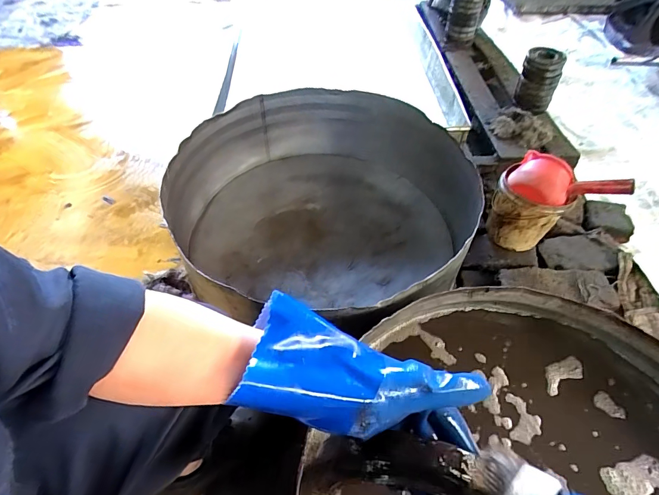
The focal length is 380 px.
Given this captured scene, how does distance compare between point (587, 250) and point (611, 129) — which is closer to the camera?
point (587, 250)

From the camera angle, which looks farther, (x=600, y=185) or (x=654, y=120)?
(x=654, y=120)

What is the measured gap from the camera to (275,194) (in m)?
0.98

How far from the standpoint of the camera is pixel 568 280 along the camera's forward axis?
952 mm

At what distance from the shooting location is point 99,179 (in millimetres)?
1249

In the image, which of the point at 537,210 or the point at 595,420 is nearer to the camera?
the point at 595,420

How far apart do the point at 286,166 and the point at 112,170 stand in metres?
0.66

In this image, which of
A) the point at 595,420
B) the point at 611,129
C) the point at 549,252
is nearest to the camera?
the point at 595,420

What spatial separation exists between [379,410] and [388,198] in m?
0.69

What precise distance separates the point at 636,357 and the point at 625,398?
6.2 centimetres

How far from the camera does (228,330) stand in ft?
1.16

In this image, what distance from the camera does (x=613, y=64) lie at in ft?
5.17

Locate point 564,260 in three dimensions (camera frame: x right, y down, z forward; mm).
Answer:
(629, 34, 1019)

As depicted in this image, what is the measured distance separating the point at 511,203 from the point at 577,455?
609 mm

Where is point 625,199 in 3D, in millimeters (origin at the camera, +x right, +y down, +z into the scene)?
(925, -150, 1188)

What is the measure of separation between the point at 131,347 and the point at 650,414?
2.077ft

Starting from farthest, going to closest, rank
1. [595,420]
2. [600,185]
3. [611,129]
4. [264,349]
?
1. [611,129]
2. [600,185]
3. [595,420]
4. [264,349]

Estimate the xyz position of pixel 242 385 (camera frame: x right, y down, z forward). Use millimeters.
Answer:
(-71, 112, 310)

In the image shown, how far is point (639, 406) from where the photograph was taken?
51.0 centimetres

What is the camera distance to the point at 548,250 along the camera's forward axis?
1035mm

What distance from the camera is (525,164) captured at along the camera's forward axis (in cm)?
93.0

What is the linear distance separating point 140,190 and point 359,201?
720mm

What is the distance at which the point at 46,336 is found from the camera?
0.26 meters
